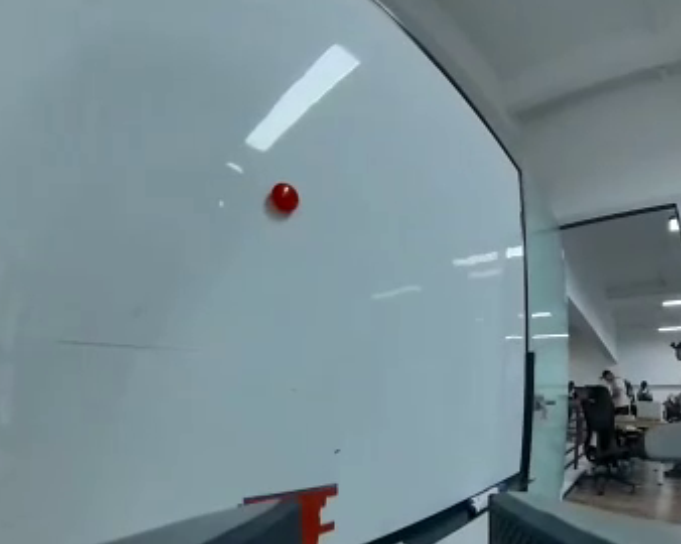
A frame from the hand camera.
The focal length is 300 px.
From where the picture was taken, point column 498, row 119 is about 235 cm away.
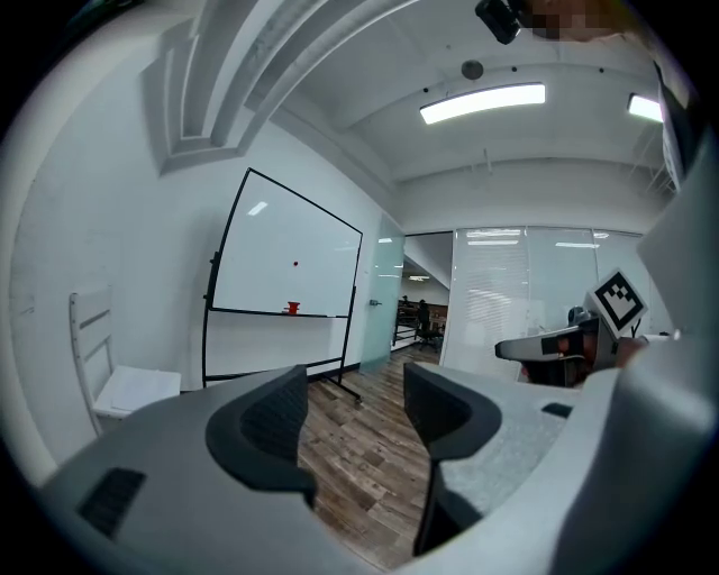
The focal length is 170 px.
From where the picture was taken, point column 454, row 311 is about 238 cm away.
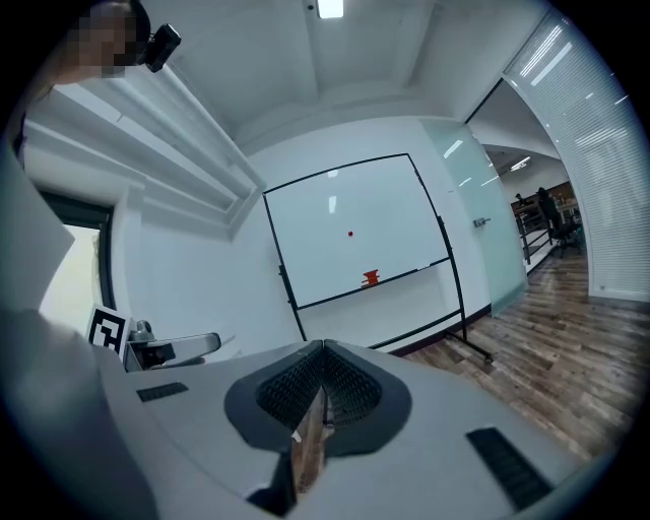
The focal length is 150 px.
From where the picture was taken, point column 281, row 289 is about 137 cm away.
